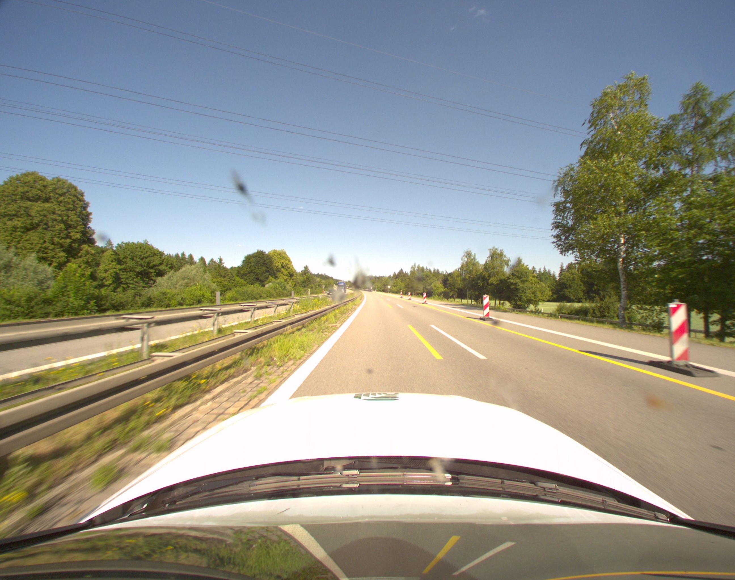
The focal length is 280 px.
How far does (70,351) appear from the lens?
18.4 ft

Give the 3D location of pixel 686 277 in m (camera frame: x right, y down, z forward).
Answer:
(10.94, -0.36, 9.59)

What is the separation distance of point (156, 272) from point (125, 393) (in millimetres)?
91166

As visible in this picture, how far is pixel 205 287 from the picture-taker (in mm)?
28119

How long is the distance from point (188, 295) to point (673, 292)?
110 feet

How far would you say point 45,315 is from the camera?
14434 millimetres

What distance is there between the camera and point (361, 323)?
13083 millimetres

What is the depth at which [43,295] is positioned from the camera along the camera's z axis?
14.8 metres

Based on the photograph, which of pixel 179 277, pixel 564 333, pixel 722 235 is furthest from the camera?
pixel 179 277

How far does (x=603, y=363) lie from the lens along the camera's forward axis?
5.45 m

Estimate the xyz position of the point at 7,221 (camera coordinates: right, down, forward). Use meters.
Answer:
(-67.48, -12.32, 50.86)

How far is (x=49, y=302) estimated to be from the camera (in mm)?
15311

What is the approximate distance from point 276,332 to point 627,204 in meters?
16.5

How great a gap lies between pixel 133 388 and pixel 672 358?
9.22 meters

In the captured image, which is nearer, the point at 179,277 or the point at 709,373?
the point at 709,373

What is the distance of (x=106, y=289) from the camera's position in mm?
18786

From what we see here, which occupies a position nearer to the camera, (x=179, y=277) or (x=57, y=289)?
(x=57, y=289)

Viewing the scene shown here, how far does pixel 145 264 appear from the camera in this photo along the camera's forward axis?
73.1 meters

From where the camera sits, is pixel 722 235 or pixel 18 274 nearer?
pixel 722 235

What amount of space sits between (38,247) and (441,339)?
77.9 meters

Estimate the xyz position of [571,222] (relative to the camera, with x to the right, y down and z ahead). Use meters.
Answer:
(10.65, -3.47, 14.72)

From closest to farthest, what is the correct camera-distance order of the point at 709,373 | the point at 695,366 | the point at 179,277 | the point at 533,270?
the point at 709,373
the point at 695,366
the point at 179,277
the point at 533,270

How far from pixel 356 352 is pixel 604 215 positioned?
13495 millimetres
